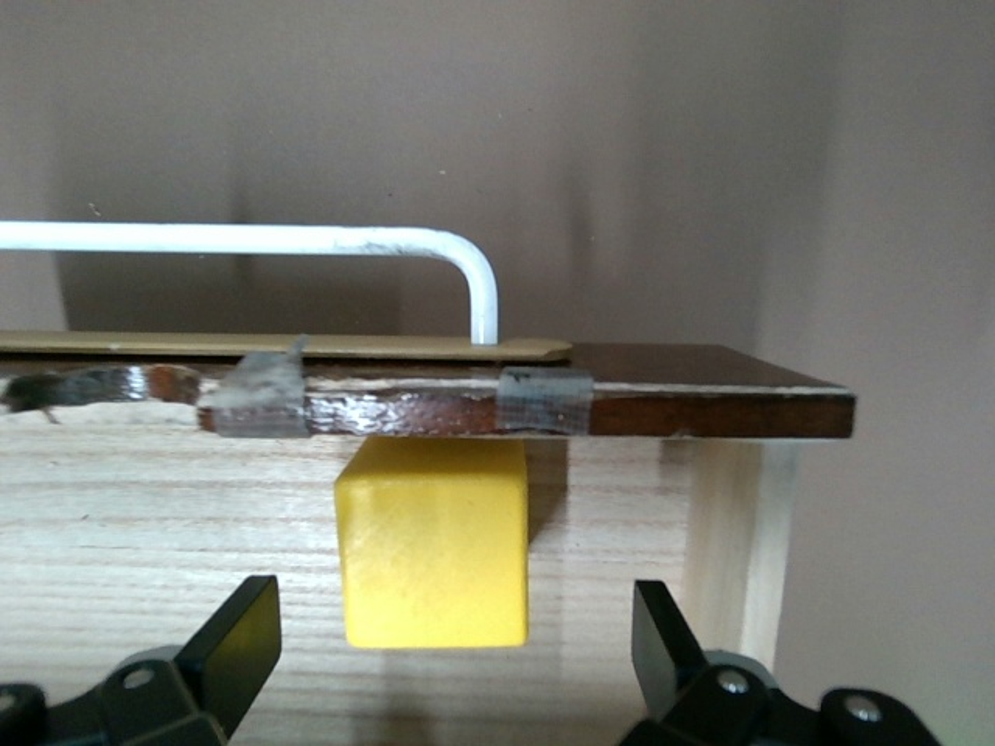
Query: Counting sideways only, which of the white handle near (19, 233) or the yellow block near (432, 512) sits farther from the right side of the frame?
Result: the white handle
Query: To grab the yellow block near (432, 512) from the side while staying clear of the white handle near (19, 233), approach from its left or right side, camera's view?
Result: right
